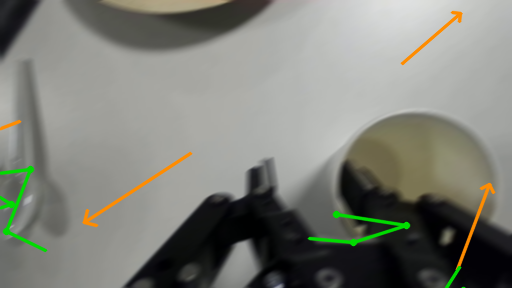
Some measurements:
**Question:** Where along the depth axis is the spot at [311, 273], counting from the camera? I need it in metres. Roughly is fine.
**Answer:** 0.08

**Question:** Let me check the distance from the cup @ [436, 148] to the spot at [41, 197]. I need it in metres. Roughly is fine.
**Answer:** 0.32

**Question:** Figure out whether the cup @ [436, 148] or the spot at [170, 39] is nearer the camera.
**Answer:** cup @ [436, 148]

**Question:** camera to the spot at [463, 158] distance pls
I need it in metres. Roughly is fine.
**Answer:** 0.15

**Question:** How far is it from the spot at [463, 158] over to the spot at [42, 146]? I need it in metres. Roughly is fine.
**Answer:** 0.33

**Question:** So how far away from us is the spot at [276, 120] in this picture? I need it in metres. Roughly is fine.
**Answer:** 0.25

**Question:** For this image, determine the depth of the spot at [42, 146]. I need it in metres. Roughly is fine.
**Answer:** 0.27

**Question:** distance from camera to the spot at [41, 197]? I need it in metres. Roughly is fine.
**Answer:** 0.27

